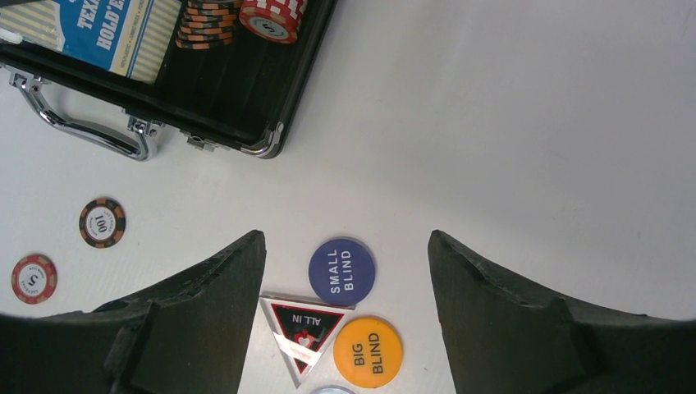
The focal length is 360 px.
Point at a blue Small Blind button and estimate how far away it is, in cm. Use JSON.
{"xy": [342, 271], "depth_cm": 25.2}
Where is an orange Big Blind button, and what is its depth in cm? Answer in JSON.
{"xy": [368, 351], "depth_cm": 24.8}
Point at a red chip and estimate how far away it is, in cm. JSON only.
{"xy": [34, 277], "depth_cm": 28.9}
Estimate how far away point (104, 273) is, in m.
0.283
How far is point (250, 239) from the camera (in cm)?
12.7
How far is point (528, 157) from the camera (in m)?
0.239
